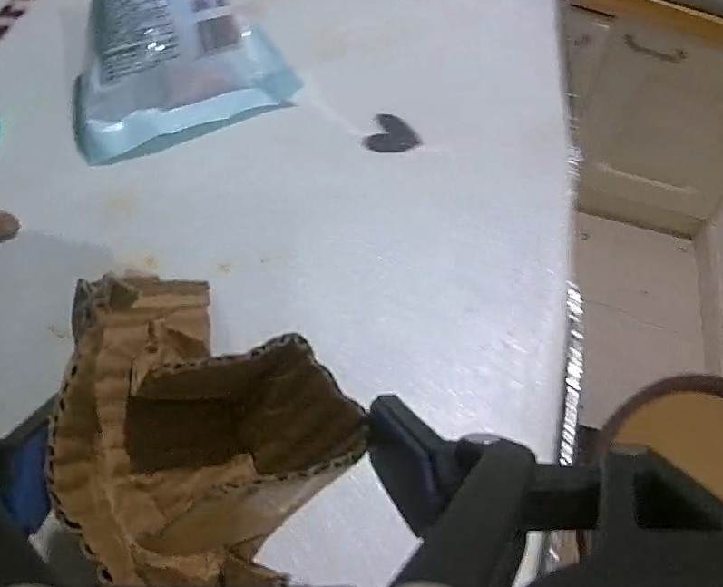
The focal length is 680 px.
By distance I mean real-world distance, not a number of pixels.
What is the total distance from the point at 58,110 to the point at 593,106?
98.2 centimetres

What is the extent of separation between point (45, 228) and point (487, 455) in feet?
0.816

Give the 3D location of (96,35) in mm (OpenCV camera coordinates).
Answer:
(-126, -126, 294)

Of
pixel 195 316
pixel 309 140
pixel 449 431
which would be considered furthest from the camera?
pixel 309 140

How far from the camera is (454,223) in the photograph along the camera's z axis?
11.80 inches

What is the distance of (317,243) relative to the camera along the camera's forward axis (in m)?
0.288

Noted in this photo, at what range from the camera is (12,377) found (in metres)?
0.238

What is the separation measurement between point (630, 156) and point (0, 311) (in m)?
1.158

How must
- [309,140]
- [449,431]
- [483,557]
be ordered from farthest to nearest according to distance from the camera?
[309,140], [449,431], [483,557]

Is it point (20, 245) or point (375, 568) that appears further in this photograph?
point (20, 245)

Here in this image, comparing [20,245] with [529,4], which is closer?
[20,245]

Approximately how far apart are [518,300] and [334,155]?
4.37 inches

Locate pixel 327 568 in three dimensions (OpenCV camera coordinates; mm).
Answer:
(-9, 93, 215)

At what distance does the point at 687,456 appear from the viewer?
2.013ft

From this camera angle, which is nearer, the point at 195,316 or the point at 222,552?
the point at 222,552

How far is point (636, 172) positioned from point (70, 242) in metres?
1.151

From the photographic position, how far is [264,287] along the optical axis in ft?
0.897

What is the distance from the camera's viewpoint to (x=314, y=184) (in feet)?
1.001

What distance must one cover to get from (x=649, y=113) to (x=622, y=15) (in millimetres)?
213

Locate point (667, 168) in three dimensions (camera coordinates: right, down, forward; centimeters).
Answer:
(58.9, -22.1, 117.5)

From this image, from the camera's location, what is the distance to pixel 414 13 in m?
0.388

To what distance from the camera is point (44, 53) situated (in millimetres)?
347

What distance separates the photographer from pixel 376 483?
0.233 metres
